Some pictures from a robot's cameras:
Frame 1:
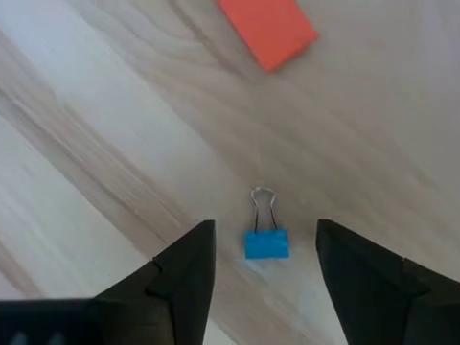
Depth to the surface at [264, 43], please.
3.8 in.
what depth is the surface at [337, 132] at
It's about 4.1 in away.
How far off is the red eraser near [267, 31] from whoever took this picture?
Approximately 3.8 in.
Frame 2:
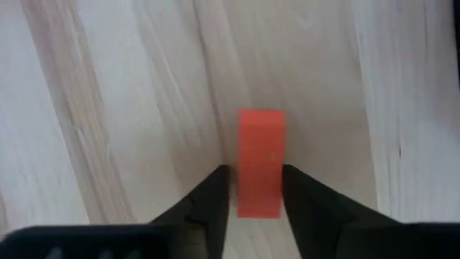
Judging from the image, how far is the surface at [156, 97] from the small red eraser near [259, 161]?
They're about 2.0 in apart.
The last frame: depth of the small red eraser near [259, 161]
It's roughly 3.7 in from the lens.
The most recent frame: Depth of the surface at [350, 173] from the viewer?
Its depth is about 4.0 in.
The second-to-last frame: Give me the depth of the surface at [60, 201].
Around 4.5 in.
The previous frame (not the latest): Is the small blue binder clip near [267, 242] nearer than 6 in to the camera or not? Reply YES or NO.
YES
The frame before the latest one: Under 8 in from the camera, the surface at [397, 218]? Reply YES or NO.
YES
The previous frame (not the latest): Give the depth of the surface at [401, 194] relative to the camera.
4.1 in.
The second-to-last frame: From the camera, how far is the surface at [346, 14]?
3.9 in.
